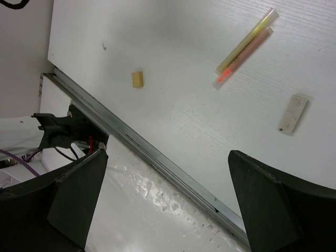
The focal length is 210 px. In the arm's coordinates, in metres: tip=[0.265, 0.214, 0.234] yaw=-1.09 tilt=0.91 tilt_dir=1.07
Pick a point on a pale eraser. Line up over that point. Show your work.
Pale eraser: at (293, 114)
Where the gripper would land: (252, 120)
Error right in the picture ≈ 0.058 m
Error up in the picture ≈ 0.014 m
Picture right, in the arm's axes = (cos(yaw), sin(yaw)) = (cos(-1.09), sin(-1.09)) = (0.462, -0.887)
Picture up, in the arm's axes = (-sin(yaw), cos(yaw)) = (0.887, 0.462)
Move = error right · picture right + error up · picture up = 0.058 · (0.462, -0.887) + 0.014 · (0.887, 0.462) = (0.039, -0.045) m
New position = tip + move = (0.265, 0.214) + (0.039, -0.045) = (0.304, 0.169) m
Distance to move = √(0.039² + (-0.045)²) = 0.060 m
Lined up before moving (within 0.02 m)? 0.060 ≥ 0.02, so no
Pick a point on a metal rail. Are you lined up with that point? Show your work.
Metal rail: at (157, 160)
Where the gripper would land: (252, 120)
Error right in the picture ≈ -0.208 m
Error up in the picture ≈ -0.107 m
Picture right, in the arm's axes = (cos(yaw), sin(yaw)) = (cos(-1.09), sin(-1.09)) = (0.462, -0.887)
Picture up, in the arm's axes = (-sin(yaw), cos(yaw)) = (0.887, 0.462)
Move = error right · picture right + error up · picture up = -0.208 · (0.462, -0.887) + (-0.107) · (0.887, 0.462) = (-0.191, 0.135) m
New position = tip + move = (0.265, 0.214) + (-0.191, 0.135) = (0.074, 0.349) m
Distance to move = √((-0.191)² + 0.135²) = 0.234 m
Lined up (within 0.02 m)? 0.234 ≥ 0.02, so no
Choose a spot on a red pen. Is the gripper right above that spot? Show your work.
Red pen: at (248, 53)
Where the gripper would land: (252, 120)
Error right in the picture ≈ -0.008 m
Error up in the picture ≈ 0.104 m
Picture right, in the arm's axes = (cos(yaw), sin(yaw)) = (cos(-1.09), sin(-1.09)) = (0.462, -0.887)
Picture up, in the arm's axes = (-sin(yaw), cos(yaw)) = (0.887, 0.462)
Move = error right · picture right + error up · picture up = -0.008 · (0.462, -0.887) + 0.104 · (0.887, 0.462) = (0.089, 0.055) m
New position = tip + move = (0.265, 0.214) + (0.089, 0.055) = (0.354, 0.269) m
Distance to move = √(0.089² + 0.055²) = 0.105 m
Lined up (within 0.02 m)? 0.105 ≥ 0.02, so no
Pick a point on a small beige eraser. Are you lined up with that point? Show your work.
Small beige eraser: at (137, 80)
Where the gripper would land: (252, 120)
Error right in the picture ≈ -0.240 m
Error up in the picture ≈ 0.076 m
Picture right, in the arm's axes = (cos(yaw), sin(yaw)) = (cos(-1.09), sin(-1.09)) = (0.462, -0.887)
Picture up, in the arm's axes = (-sin(yaw), cos(yaw)) = (0.887, 0.462)
Move = error right · picture right + error up · picture up = -0.240 · (0.462, -0.887) + 0.076 · (0.887, 0.462) = (-0.043, 0.248) m
New position = tip + move = (0.265, 0.214) + (-0.043, 0.248) = (0.222, 0.462) m
Distance to move = √((-0.043)² + 0.248²) = 0.252 m
Lined up (within 0.02 m)? 0.252 ≥ 0.02, so no
